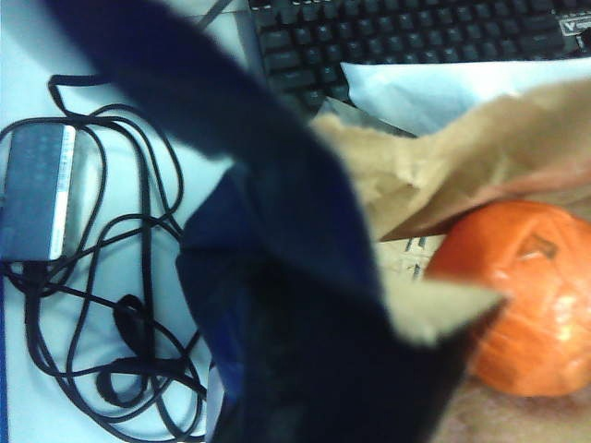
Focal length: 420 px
What is the depth value of the power adapter located at 37,194? Answer in a sentence. Answer: The power adapter located at 37,194 appears at a camera distance of 318 mm.
what is distance of the keyboard located at 416,38 to the camera
Answer in a sentence. Answer: The keyboard located at 416,38 appears at a camera distance of 383 mm.
What distance separates the surface at 59,279 from the camera? Answer in a sentence. Answer: Seen from the camera, the surface at 59,279 lies at a depth of 327 mm.
